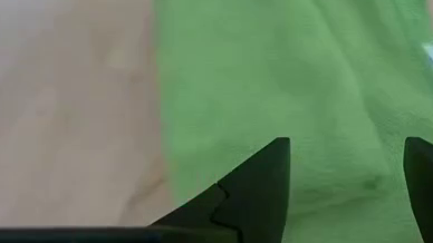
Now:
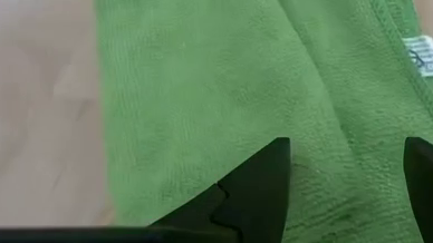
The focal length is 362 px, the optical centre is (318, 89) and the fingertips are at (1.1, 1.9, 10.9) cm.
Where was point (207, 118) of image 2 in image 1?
[254, 95]
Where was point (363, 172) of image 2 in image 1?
[385, 150]
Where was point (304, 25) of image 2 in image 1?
[337, 26]
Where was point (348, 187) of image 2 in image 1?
[373, 162]
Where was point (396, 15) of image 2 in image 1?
[416, 24]
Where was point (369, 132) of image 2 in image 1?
[392, 117]
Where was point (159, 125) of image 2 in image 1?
[210, 102]
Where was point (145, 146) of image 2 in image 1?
[197, 118]
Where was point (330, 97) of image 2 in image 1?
[359, 88]
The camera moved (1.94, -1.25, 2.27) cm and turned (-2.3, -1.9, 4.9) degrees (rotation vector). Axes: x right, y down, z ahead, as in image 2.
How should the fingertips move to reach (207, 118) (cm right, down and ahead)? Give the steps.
In image 1: (254, 95)
Lens distortion: small
With the camera's turn undone = (254, 95) rotated by (2.3, 1.9, -4.9) degrees = (266, 85)
Parallax in x = 266 − 207 = 59 px
Pixels from centre = 266 − 318 = -52 px
Depth = (focal length × move right − pixels from centre × move ahead) ÷ parallax = (362 × 1.94 − (-52) × 2.27) ÷ 59 = (702.28 − (-118.04)) ÷ 59 = 820.32 ÷ 59 = 13.9 cm
Right of the camera = (x − centre x) × depth ÷ focal length = (207 − 318) × 13.9 ÷ 362 = -4.3 cm
Down from the camera = (y − centre y) × depth ÷ focal length = (118 − 89) × 13.9 ÷ 362 = 1.1 cm
From the fingertips = (right, down, depth) − fingertips = (-4.3, 1.1, 13.9) − (1.1, 1.9, 10.9) = (-5.4, -0.8, 3.0) cm
Between the fingers? no
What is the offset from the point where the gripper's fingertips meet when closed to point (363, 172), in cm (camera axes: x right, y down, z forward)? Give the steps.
In image 1: (385, 150)
Lens distortion: small
With the camera's turn undone = (385, 150) rotated by (2.3, 1.9, -4.9) degrees = (401, 129)
Parallax in y = 129 − 172 = -43 px
Pixels from centre = 129 − 89 = 40 px
Depth = (focal length × move down − pixels from centre × move ahead) ÷ parallax = (362 × (-1.25) − 40 × 2.27) ÷ (-43) = (-452.5 − 90.8) ÷ (-43) = -543.3 ÷ (-43) = 12.6 cm
Right of the camera = (x − centre x) × depth ÷ focal length = (363 − 318) × 12.6 ÷ 362 = 1.6 cm
Down from the camera = (y − centre y) × depth ÷ focal length = (172 − 89) × 12.6 ÷ 362 = 2.9 cm
From the fingertips = (right, down, depth) − fingertips = (1.6, 2.9, 12.6) − (1.1, 1.9, 10.9) = (0.5, 1.0, 1.7) cm
Between the fingers? maybe
